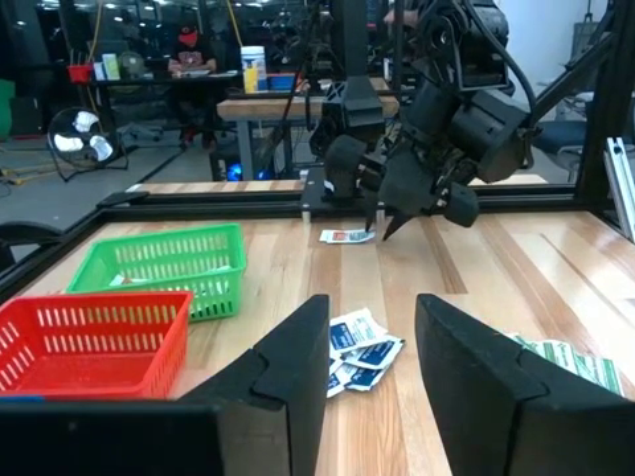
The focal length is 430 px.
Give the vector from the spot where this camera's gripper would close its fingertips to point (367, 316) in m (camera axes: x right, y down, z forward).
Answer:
(0.031, 0.052, 0.282)

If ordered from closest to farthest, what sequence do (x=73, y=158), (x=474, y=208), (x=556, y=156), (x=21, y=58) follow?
(x=474, y=208), (x=556, y=156), (x=73, y=158), (x=21, y=58)

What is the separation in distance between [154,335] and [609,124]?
613 mm

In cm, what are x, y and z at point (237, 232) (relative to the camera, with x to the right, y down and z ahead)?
(-8.8, -0.6, 47.8)

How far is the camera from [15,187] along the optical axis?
3761 mm

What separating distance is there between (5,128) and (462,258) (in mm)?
5797

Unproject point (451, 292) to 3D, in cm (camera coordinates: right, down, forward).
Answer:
(14.0, 5.7, 44.0)

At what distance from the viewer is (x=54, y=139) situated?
3753mm

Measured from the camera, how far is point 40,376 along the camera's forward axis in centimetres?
35.6

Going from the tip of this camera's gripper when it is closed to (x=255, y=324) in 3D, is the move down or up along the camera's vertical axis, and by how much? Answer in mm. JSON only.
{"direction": "down", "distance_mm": 62}

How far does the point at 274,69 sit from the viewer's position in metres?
2.095

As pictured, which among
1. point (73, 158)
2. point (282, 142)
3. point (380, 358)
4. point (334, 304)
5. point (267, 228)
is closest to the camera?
point (380, 358)

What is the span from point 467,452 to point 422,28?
15.50 inches

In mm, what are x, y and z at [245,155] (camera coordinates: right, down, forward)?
(-309, -357, 1871)

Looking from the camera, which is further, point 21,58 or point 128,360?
point 21,58

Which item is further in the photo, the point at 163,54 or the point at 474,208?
the point at 163,54

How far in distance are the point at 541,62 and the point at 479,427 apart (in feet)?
13.960

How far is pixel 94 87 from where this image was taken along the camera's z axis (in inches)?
150.23

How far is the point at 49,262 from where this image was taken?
1.762 feet

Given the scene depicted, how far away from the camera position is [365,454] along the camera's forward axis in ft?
0.896

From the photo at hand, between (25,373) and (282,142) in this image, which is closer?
(25,373)

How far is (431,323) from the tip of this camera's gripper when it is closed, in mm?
21

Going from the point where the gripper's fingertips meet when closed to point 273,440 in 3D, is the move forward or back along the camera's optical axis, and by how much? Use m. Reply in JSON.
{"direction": "back", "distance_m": 0.059}

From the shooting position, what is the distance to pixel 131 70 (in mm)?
3769

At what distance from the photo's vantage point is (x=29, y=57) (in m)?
4.554

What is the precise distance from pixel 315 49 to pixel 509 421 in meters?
0.558

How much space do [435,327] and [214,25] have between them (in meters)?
4.138
